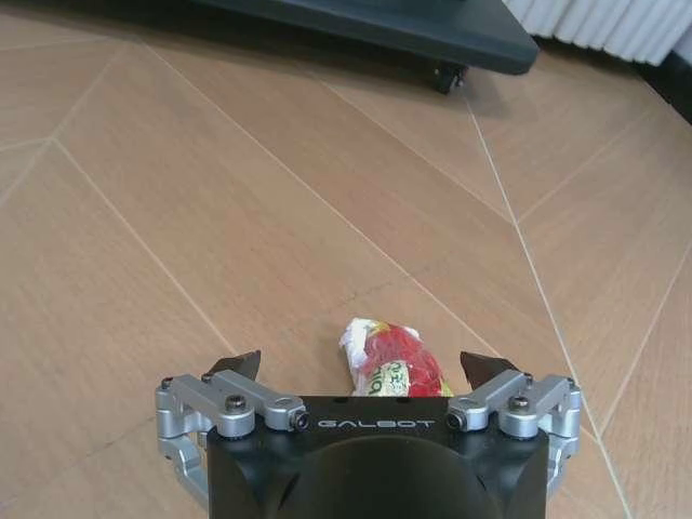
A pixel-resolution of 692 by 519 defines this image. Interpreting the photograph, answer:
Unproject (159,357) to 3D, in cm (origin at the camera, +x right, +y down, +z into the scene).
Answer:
(-10.3, 5.4, 24.0)

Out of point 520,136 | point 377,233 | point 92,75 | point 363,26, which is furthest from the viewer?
point 520,136

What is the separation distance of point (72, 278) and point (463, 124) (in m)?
0.438

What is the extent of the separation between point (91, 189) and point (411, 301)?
9.71 inches

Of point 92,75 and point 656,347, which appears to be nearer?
point 656,347

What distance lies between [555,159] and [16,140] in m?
0.546

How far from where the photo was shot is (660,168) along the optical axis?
57.5 centimetres

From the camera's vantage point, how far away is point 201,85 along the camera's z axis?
0.425 meters

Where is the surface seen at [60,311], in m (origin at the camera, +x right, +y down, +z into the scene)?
(-0.161, 0.028, 0.241)

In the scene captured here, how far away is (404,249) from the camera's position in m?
0.346

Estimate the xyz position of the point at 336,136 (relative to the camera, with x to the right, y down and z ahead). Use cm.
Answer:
(-0.4, -12.7, 42.6)

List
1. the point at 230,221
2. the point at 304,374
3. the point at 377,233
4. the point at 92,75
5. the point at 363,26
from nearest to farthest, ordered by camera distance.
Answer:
1. the point at 304,374
2. the point at 230,221
3. the point at 377,233
4. the point at 92,75
5. the point at 363,26

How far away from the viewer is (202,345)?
250 millimetres

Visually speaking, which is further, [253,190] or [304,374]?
[253,190]

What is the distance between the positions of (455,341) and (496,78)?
1.600 ft

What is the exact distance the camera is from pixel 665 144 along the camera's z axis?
24.89 inches

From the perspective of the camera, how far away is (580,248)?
0.410 meters

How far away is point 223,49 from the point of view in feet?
1.584

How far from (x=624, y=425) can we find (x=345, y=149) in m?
0.320

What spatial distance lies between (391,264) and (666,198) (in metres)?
0.421

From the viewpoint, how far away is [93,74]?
0.393 m

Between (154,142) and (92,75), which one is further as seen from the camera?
(92,75)

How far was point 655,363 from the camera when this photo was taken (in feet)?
1.097
